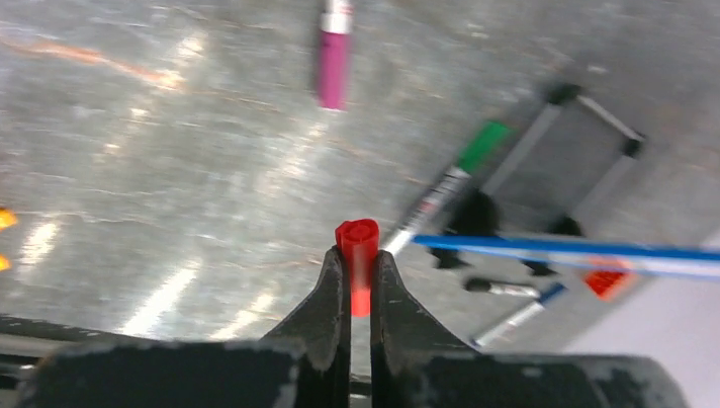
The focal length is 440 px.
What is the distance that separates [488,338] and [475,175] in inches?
12.05

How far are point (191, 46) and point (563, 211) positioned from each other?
0.370 meters

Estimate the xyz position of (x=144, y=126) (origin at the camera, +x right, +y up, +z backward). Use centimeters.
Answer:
(-10.0, 3.6, -20.4)

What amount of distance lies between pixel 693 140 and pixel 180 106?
489 millimetres

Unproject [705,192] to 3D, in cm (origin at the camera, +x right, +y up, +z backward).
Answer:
(44.9, 1.5, -55.4)

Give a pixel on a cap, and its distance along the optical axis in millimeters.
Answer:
(357, 236), 127 millimeters

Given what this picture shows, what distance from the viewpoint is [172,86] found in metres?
0.197

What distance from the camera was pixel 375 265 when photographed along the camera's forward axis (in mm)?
125

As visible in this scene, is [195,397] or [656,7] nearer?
[195,397]

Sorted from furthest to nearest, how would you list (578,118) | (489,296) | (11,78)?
(489,296) > (578,118) > (11,78)

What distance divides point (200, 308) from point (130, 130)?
0.481ft

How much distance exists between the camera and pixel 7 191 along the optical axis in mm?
199

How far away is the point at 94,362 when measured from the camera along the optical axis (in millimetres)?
33

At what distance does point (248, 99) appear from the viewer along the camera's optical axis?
0.216m

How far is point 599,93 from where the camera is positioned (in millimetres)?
327

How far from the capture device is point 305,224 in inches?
11.44

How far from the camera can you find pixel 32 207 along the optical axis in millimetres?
208

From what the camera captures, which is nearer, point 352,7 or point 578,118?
point 352,7
